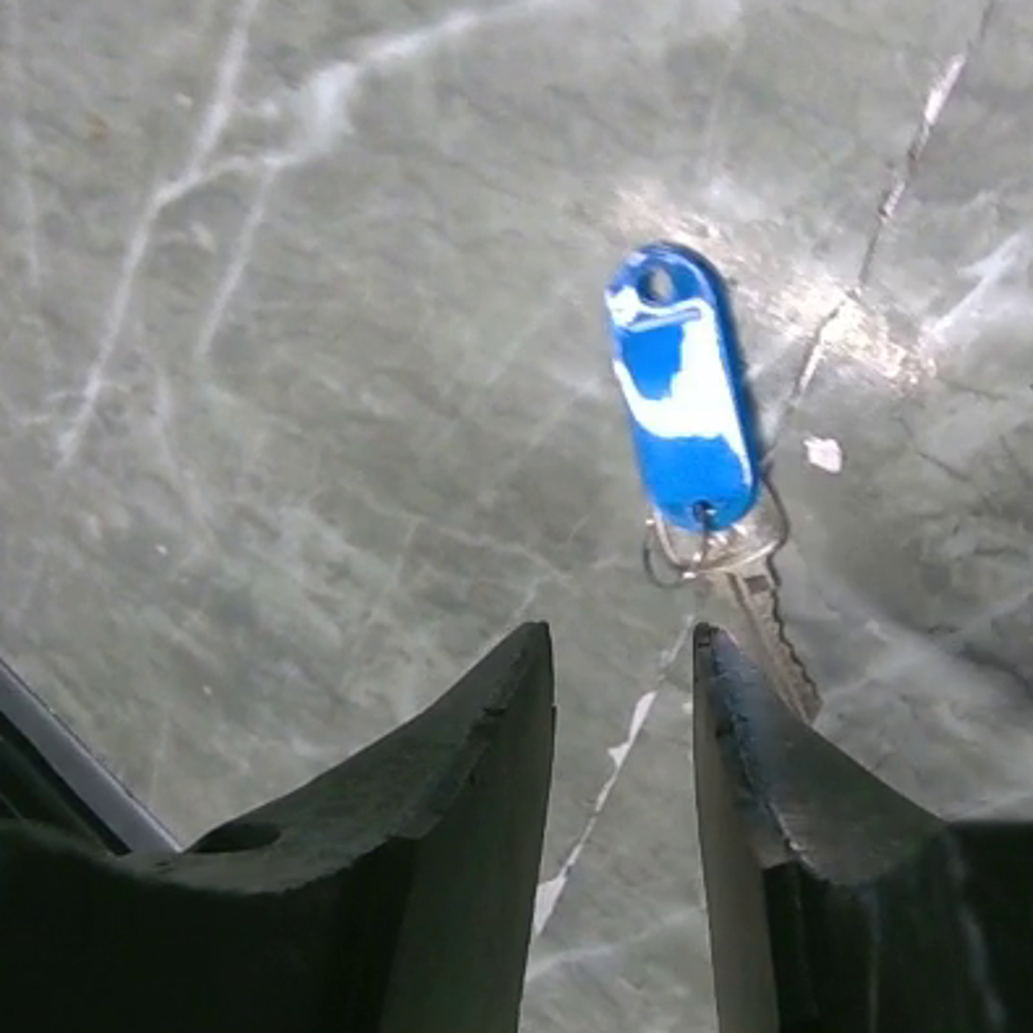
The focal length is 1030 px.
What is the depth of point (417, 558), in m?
0.232
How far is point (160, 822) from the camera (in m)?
0.352
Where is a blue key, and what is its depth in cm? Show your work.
Pixel: (668, 296)
Endpoints: (652, 244), (711, 528)
Apparent size = √((711 − 652)² + (528 − 244)²) = 290 px
Real size ≈ 4.9 cm
Depth = focal length × real size ÷ apparent size = 1030 × 4.9 ÷ 290 = 17.4 cm
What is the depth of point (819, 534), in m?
0.173
